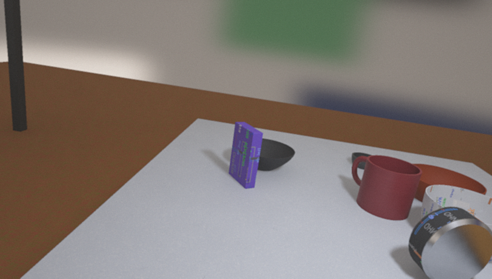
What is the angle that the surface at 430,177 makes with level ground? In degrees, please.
65
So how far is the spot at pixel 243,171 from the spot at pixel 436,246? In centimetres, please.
29.0
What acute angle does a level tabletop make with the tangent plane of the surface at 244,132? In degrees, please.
90
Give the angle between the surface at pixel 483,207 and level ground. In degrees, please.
85
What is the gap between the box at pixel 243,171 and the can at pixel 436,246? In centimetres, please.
24.1
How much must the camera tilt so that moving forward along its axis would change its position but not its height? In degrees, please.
17
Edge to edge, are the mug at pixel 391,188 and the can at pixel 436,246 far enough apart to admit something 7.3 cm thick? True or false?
true
